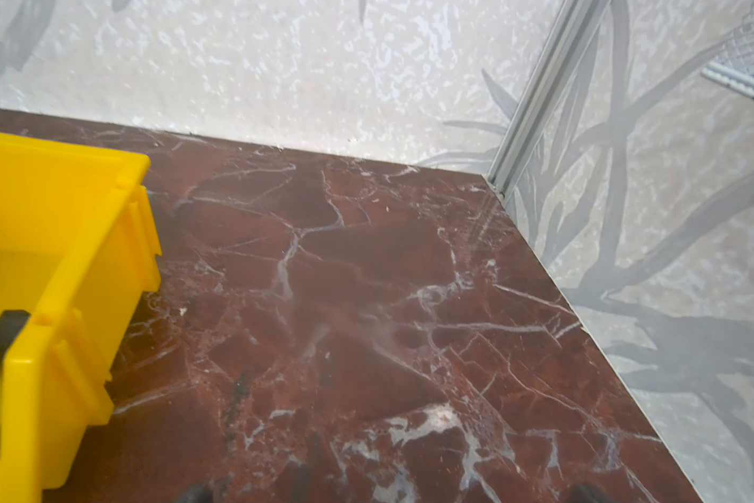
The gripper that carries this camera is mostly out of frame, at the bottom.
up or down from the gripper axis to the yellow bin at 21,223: Up
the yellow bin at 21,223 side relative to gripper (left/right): Left
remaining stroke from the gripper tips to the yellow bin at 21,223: 0.156 m
